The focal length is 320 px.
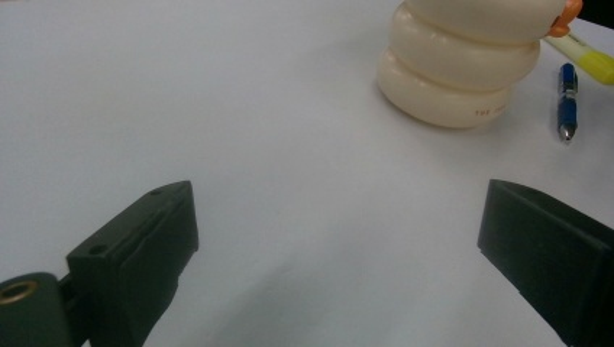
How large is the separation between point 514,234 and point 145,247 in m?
0.087

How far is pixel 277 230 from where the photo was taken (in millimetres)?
159

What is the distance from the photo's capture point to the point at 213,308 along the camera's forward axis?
131mm

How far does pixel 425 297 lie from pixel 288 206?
0.080 metres

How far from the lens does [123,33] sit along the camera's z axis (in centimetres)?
27.0

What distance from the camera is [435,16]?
7.24 inches

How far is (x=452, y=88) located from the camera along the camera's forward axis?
0.206 m

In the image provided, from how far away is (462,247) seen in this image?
16.5 cm

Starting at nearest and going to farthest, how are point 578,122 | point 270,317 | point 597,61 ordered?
point 270,317 < point 578,122 < point 597,61

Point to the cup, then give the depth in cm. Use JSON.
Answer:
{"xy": [464, 65], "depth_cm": 19.0}

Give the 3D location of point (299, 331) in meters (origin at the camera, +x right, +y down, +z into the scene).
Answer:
(-0.003, 0.065, 0.128)

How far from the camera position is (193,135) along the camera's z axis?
0.198m

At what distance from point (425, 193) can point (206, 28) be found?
24.8 cm

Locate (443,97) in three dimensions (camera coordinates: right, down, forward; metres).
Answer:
(0.091, -0.051, 0.209)

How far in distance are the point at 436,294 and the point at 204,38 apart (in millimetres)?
271

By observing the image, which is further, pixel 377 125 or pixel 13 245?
pixel 377 125

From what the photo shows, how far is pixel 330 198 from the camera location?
17.7 centimetres

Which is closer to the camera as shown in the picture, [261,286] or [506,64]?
[261,286]
